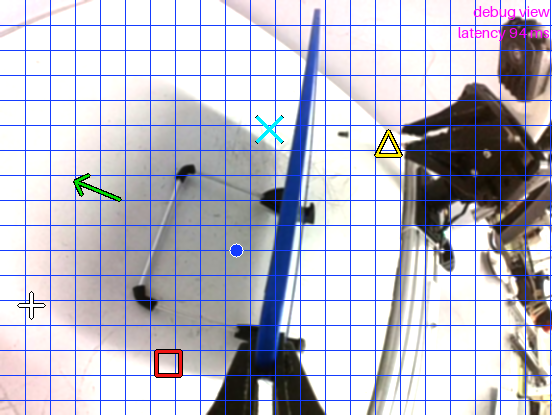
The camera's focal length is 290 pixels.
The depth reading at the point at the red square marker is 21.8 centimetres.
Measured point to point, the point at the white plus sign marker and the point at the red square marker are 12.9 centimetres apart.
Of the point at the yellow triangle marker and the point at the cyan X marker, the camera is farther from the point at the cyan X marker.
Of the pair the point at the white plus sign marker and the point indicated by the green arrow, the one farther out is the point indicated by the green arrow.
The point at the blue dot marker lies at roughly 30.9 centimetres from the camera.
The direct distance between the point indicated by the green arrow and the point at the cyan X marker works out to 28.1 centimetres.
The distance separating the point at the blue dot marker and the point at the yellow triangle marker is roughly 19.2 centimetres.
